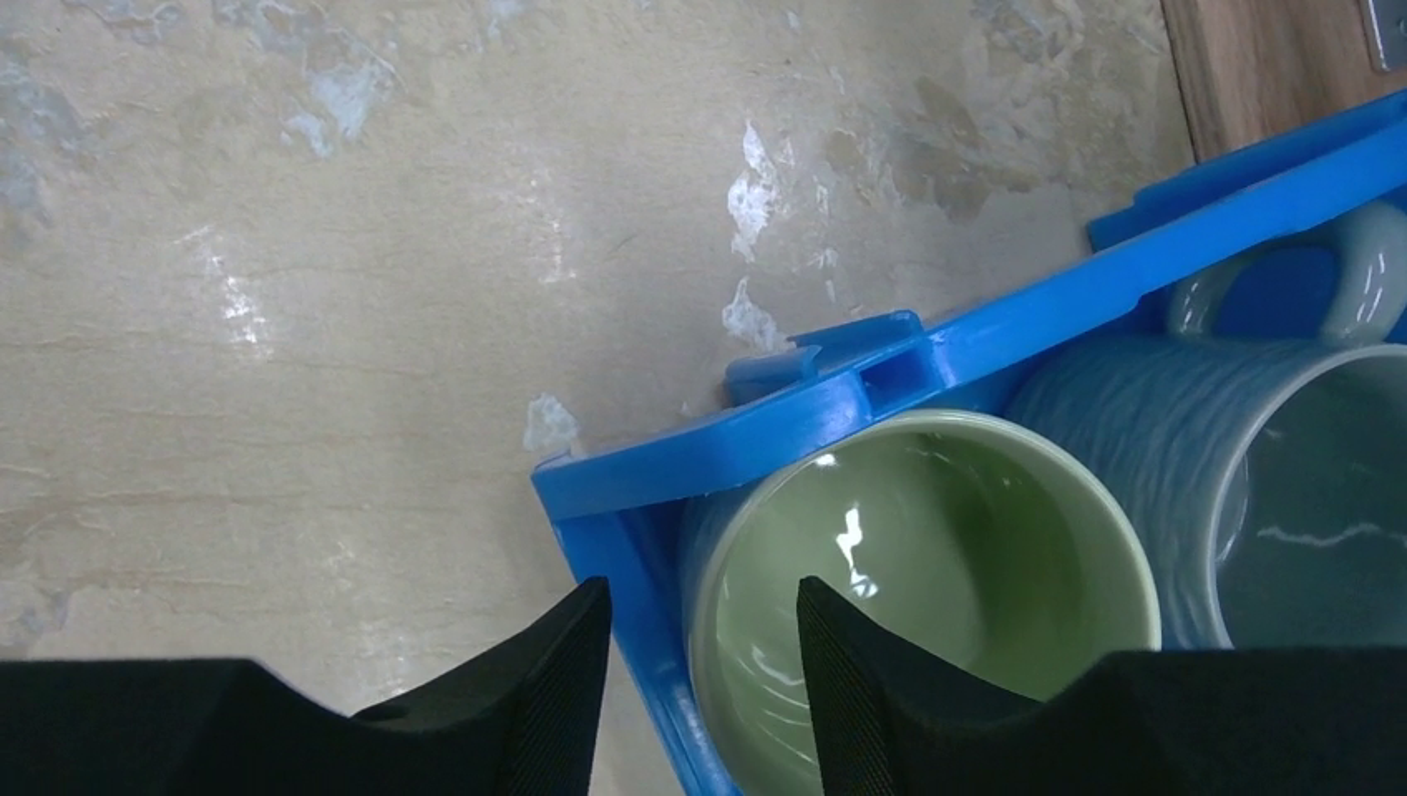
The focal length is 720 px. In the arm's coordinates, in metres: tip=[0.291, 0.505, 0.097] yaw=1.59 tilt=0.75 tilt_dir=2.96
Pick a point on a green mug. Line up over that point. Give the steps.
Green mug: pixel (954, 523)
Going straight down, the gripper lands at: (704, 583)
Offset right in the picture ≈ 0.088 m
Offset up in the picture ≈ 0.000 m
Picture right, in the arm's axes = (cos(yaw), sin(yaw)) = (cos(1.59), sin(1.59)) = (-0.019, 1.000)
Picture up, in the arm's axes = (-sin(yaw), cos(yaw)) = (-1.000, -0.019)
Move = offset right · picture right + offset up · picture up = 0.088 · (-0.019, 1.000) + 0.000 · (-1.000, -0.019) = (-0.002, 0.088) m
New position = tip + move = (0.291, 0.505) + (-0.002, 0.088) = (0.289, 0.593) m
Distance to move = √((-0.002)² + 0.088²) = 0.088 m
Already lined up (within 0.02 m)? 0.088 ≥ 0.02, so no
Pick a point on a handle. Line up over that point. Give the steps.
Handle: pixel (1364, 236)
Going straight down, the gripper lands at: (704, 583)
Offset right in the picture ≈ 0.157 m
Offset up in the picture ≈ 0.076 m
Picture right, in the arm's axes = (cos(yaw), sin(yaw)) = (cos(1.59), sin(1.59)) = (-0.019, 1.000)
Picture up, in the arm's axes = (-sin(yaw), cos(yaw)) = (-1.000, -0.019)
Move = offset right · picture right + offset up · picture up = 0.157 · (-0.019, 1.000) + 0.076 · (-1.000, -0.019) = (-0.079, 0.156) m
New position = tip + move = (0.291, 0.505) + (-0.079, 0.156) = (0.212, 0.661) m
Distance to move = √((-0.079)² + 0.156²) = 0.175 m
Already lined up (within 0.02 m)? 0.175 ≥ 0.02, so no
